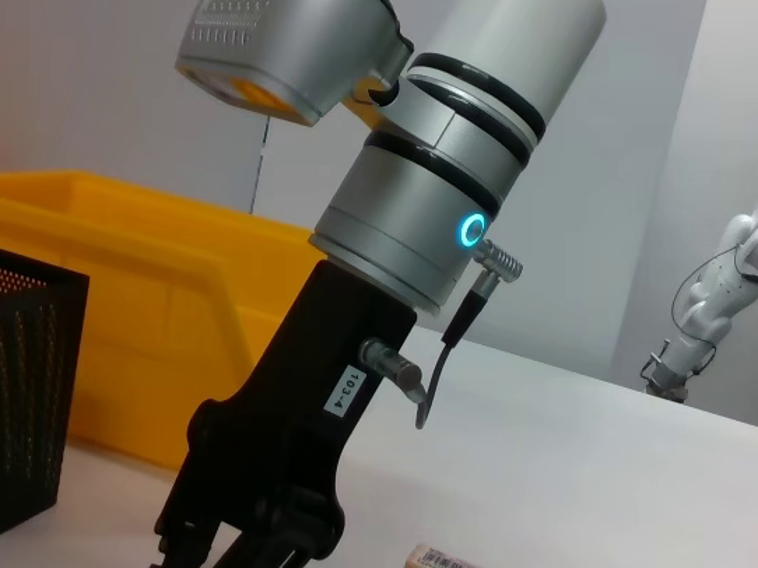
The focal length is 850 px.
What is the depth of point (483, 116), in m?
0.318
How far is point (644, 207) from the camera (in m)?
0.826
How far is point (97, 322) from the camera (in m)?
0.447
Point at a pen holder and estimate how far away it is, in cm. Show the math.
Position in the image: (10, 416)
Edge pixels: (25, 258), (25, 521)
Apparent span = 521 - 258 = 263 px
Actual span ≈ 11.7 cm
Distance = focal length · actual span / apparent span = 850 · 11.7 / 263 = 37.8 cm
